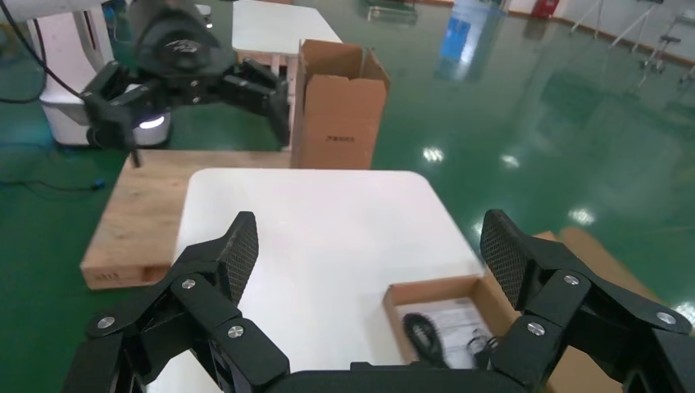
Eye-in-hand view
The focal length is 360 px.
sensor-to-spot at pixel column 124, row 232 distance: 1.50 metres
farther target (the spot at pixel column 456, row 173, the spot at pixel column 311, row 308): The spot at pixel column 456, row 173
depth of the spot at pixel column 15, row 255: 1.46 metres
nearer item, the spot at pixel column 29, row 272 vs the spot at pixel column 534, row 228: The spot at pixel column 29, row 272
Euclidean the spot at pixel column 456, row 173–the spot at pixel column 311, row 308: 2.09 metres
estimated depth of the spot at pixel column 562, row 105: 3.68 metres
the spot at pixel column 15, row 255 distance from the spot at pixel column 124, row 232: 0.44 metres
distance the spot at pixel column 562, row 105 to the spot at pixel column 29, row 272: 4.35 metres
